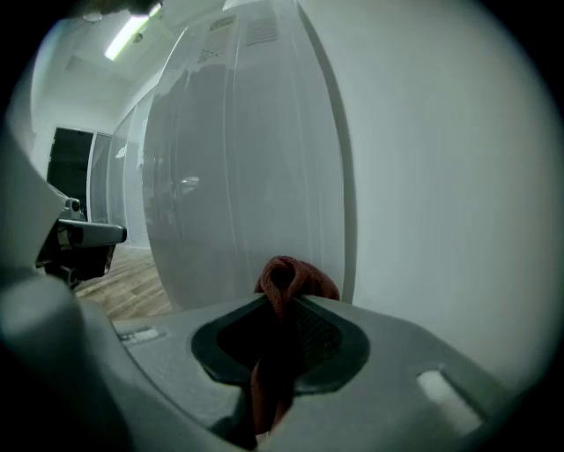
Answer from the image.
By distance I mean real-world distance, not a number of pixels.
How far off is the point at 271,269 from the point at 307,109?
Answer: 173 millimeters
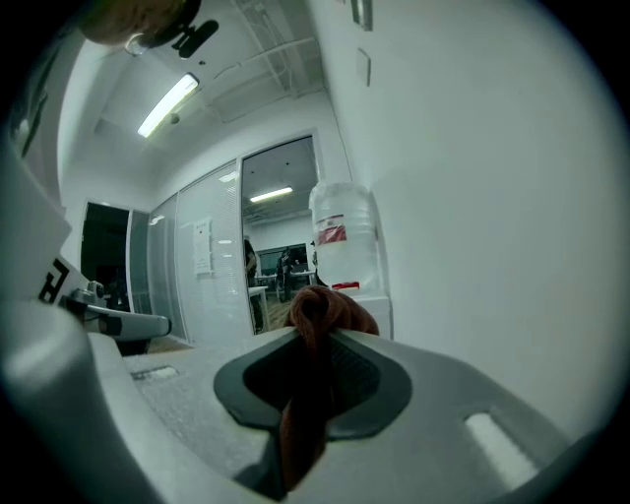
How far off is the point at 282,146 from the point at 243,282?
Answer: 1535 millimeters
